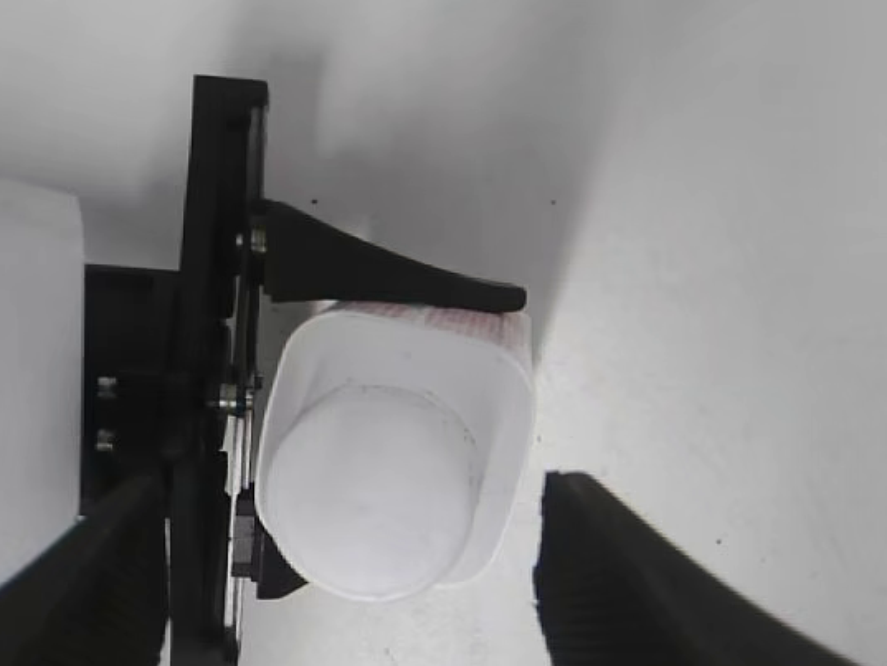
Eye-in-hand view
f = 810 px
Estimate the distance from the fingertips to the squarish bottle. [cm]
approx 5.8 cm
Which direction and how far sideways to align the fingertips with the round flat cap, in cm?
Roughly 0.4 cm right.
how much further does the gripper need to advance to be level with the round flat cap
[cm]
Approximately 2.5 cm.
